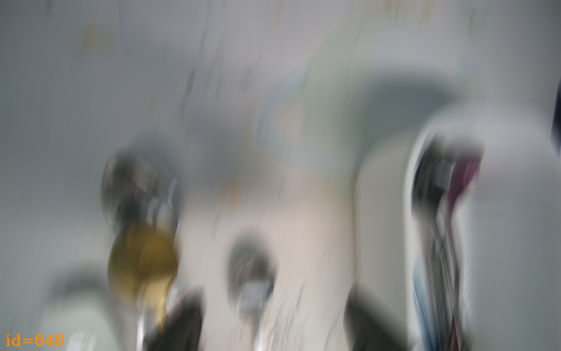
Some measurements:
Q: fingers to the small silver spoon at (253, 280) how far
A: 2 in
